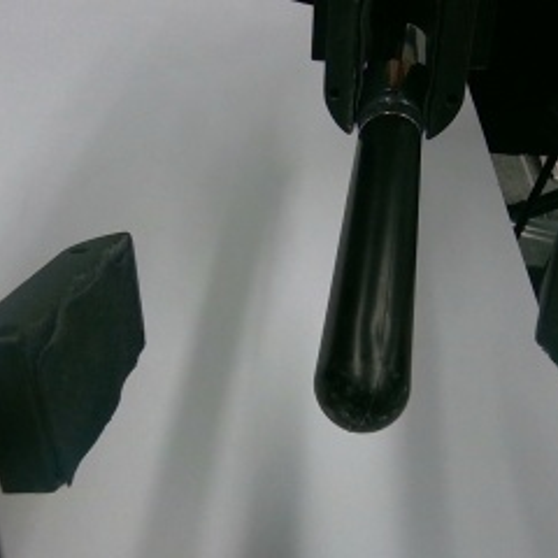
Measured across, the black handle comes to 0.014 metres.
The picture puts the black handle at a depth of 0.078 metres.
